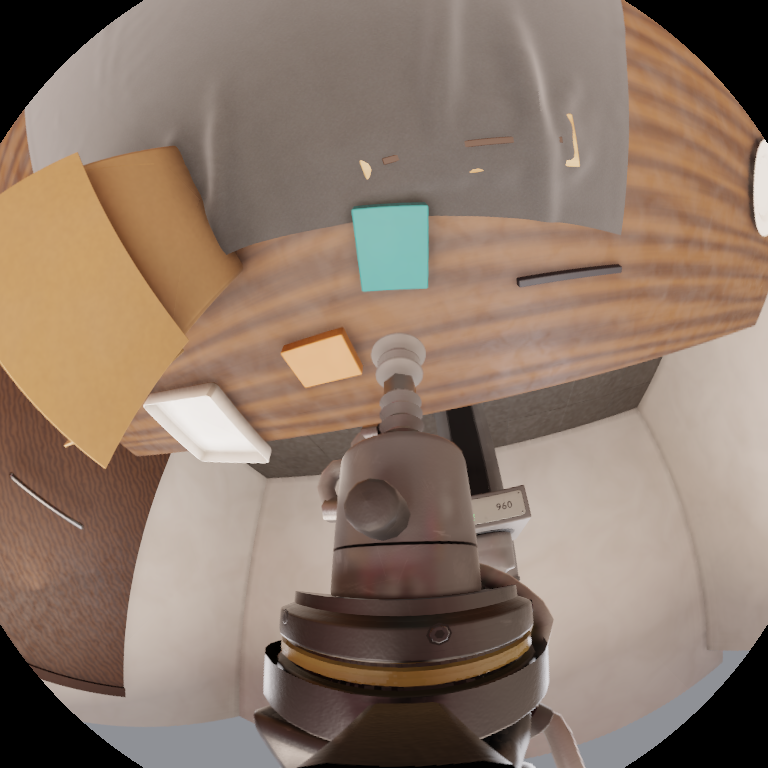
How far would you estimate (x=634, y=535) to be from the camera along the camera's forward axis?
1.073 meters

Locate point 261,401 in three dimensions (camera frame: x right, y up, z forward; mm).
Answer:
(-210, -30, 435)

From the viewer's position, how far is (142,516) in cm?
103.6

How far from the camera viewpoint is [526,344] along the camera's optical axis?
0.343 meters

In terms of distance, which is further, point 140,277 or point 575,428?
point 575,428

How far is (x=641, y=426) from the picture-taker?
152.1cm

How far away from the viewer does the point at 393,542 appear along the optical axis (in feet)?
0.170

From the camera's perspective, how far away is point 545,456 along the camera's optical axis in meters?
1.748

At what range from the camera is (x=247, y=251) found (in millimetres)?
251

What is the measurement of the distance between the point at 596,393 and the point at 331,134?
204.3 centimetres

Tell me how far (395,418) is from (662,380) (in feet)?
7.720

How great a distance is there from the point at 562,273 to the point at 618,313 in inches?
5.76

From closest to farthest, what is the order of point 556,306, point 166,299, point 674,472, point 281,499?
point 166,299 < point 556,306 < point 674,472 < point 281,499

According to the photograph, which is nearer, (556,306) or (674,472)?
(556,306)

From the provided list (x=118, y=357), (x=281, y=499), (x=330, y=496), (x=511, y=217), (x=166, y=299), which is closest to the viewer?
(x=330, y=496)

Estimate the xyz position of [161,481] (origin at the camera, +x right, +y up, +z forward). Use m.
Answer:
(-1.490, -0.653, 1.318)

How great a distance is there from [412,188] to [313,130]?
11.0cm

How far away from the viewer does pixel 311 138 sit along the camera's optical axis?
17.0 cm

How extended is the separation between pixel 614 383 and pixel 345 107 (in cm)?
208.8

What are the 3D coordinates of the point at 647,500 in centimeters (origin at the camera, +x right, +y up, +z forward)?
(188.1, -83.2, 116.6)

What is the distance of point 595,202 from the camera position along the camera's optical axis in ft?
0.621

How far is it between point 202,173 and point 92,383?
0.749 feet

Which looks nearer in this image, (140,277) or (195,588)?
(140,277)
